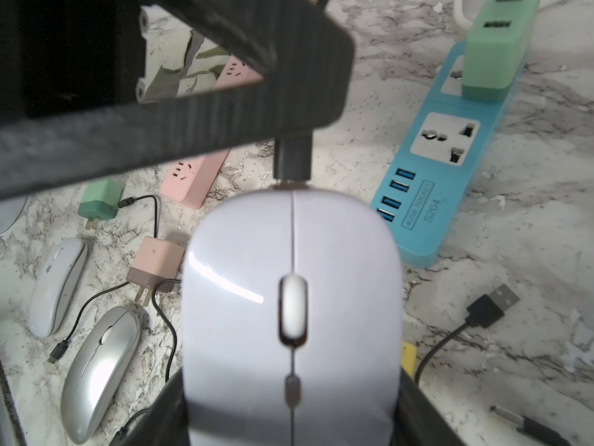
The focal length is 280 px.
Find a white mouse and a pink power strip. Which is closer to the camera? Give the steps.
White mouse: at (59, 273), depth ≈ 32.9 cm
Pink power strip: at (187, 182), depth ≈ 28.7 cm
Comparison: 28.7 < 32.9
Closer to the camera: pink power strip
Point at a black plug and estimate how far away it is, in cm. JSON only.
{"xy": [62, 346], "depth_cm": 30.8}
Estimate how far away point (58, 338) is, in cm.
32.4
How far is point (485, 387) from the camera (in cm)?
16.1
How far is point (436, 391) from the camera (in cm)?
16.9
